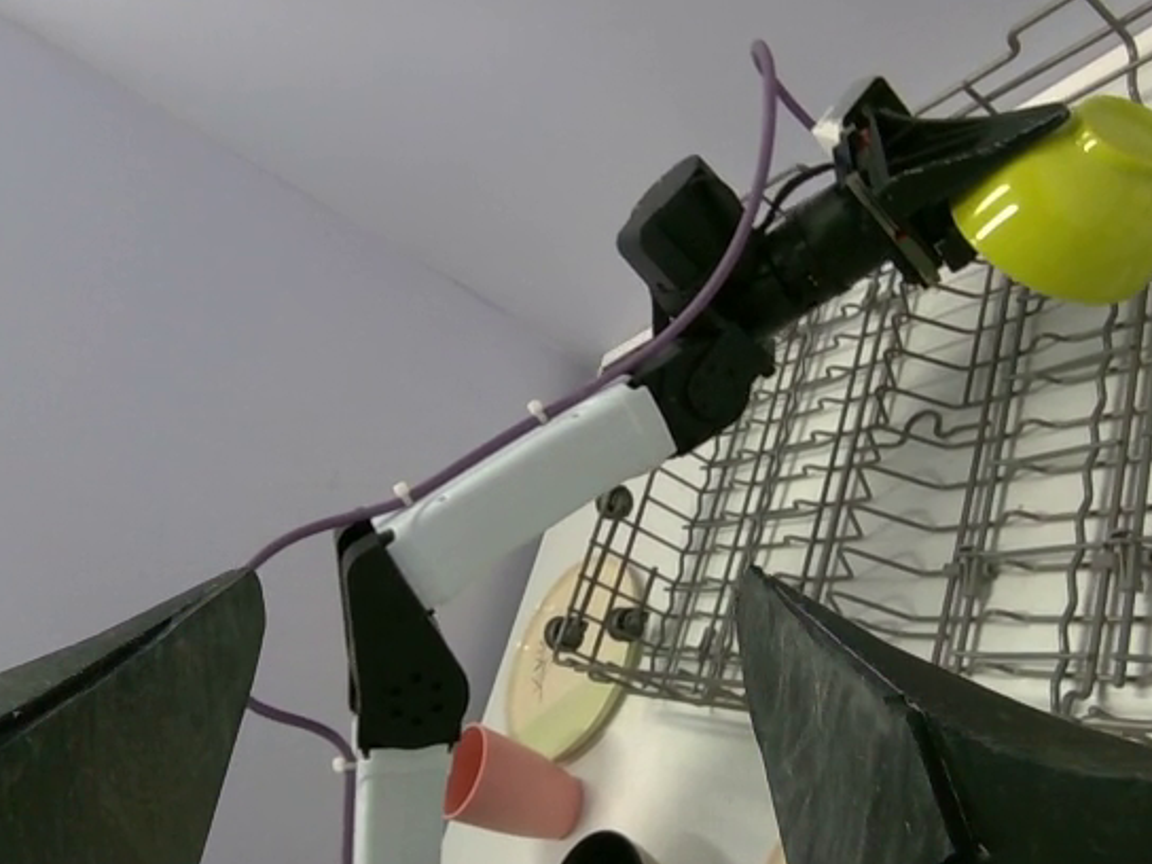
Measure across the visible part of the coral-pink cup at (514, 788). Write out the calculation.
Physical size ≈ 6.9 cm
Edge pixels: (503, 833), (526, 747)
Apparent size = √((526 − 503)² + (833 − 747)²) = 89 px
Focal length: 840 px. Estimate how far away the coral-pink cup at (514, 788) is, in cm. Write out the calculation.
Depth = focal length × physical size ÷ apparent size = 840 × 6.9 ÷ 89 = 65.1 cm
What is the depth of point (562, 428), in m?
0.483
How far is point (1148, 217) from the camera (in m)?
0.385
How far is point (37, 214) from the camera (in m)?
0.856
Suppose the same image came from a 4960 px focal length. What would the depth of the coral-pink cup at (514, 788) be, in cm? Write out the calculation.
Depth = focal length × physical size ÷ apparent size = 4960 × 6.9 ÷ 89 = 384.5 cm
